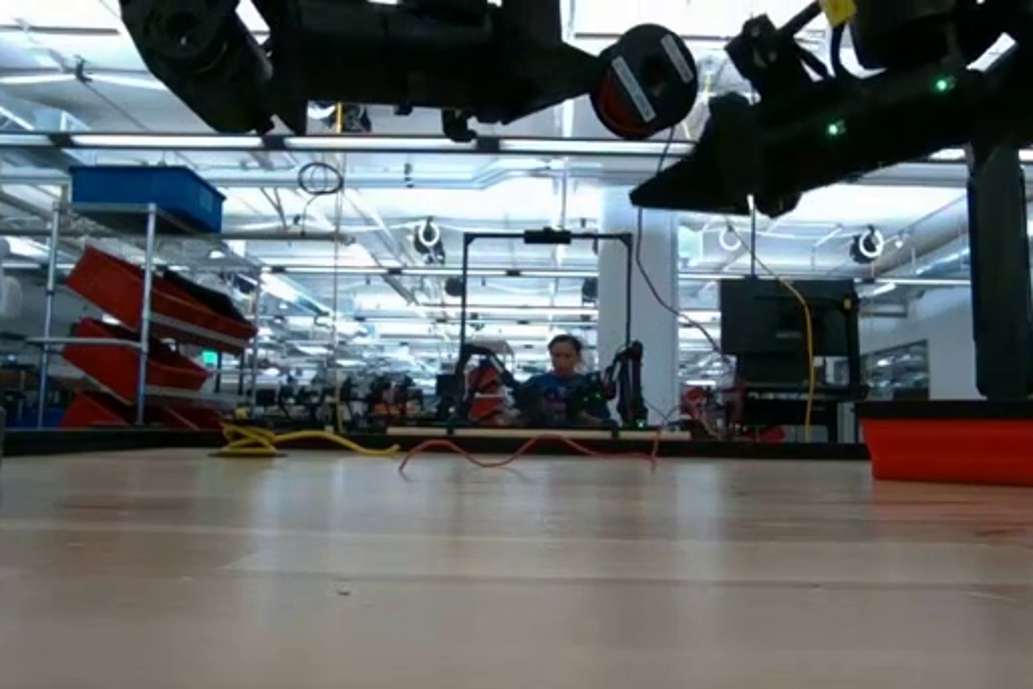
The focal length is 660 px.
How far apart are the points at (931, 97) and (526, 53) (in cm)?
23.1
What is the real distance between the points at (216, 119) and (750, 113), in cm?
31.0
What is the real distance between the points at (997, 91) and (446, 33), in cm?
32.6
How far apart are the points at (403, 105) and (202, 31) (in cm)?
11.4
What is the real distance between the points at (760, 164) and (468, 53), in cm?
18.2
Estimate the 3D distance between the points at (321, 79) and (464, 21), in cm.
9.2
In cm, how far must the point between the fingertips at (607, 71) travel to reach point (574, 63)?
3.3
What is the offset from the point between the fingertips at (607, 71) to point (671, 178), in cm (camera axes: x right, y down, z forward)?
4.3, 7.6, -0.8
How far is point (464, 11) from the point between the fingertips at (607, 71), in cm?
11.0
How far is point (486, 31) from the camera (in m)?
0.39
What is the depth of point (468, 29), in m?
0.39
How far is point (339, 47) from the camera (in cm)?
36.6
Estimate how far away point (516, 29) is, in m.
0.34
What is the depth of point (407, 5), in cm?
38.0
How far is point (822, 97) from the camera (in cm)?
40.3
